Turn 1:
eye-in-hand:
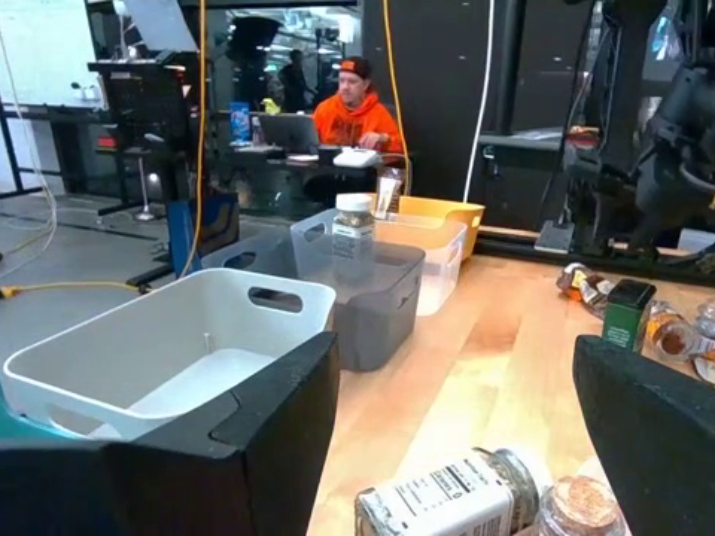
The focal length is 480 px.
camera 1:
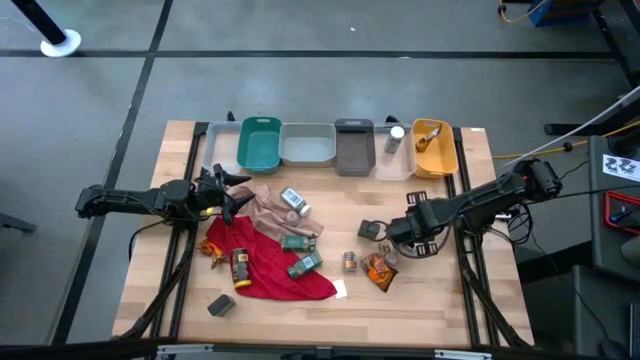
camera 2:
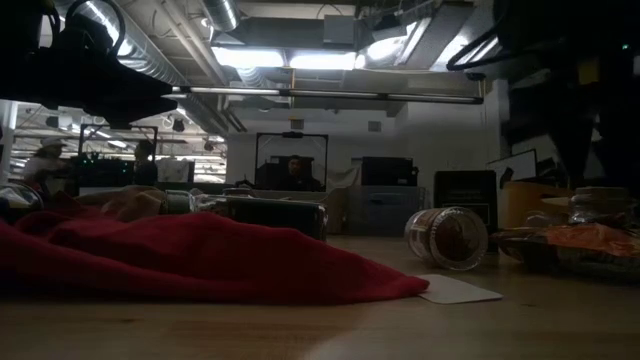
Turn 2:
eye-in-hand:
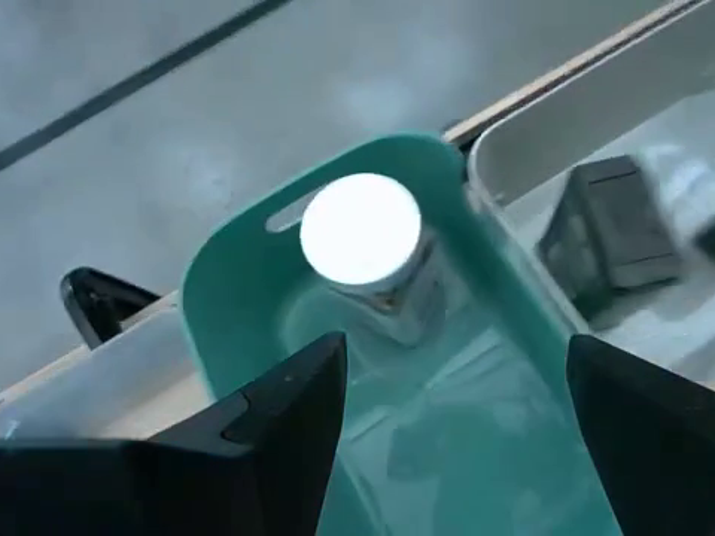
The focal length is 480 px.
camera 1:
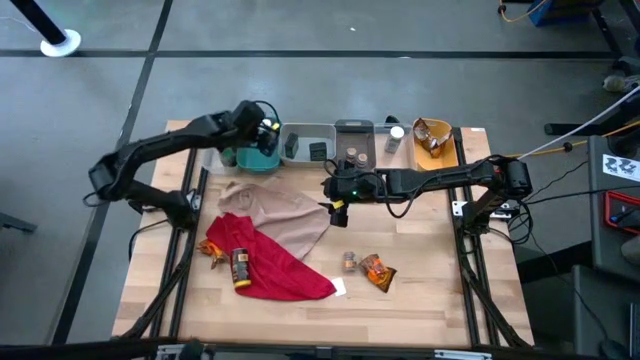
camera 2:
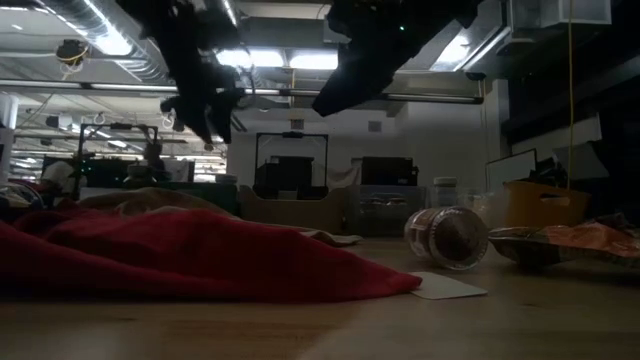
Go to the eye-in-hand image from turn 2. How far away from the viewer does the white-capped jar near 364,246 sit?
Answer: 0.18 m
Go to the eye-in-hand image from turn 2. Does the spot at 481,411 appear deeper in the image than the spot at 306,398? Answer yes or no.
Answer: yes
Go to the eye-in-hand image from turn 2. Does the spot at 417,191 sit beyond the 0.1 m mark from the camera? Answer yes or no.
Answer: yes
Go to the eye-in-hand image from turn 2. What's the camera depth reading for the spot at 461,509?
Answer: 0.24 m
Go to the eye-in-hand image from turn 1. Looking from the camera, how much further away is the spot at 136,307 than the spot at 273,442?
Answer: 0.32 m
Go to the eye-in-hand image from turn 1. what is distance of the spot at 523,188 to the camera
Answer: 1.15 m
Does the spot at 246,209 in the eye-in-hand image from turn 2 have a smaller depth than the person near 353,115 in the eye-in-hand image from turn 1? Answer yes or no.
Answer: yes
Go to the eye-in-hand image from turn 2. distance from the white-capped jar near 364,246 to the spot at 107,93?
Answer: 1.71 m
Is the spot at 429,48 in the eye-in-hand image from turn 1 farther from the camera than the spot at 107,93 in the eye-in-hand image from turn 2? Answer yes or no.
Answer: yes
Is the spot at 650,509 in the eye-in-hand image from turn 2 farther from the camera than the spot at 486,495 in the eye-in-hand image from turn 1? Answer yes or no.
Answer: no
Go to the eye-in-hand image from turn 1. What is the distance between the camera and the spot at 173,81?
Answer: 2.23 m
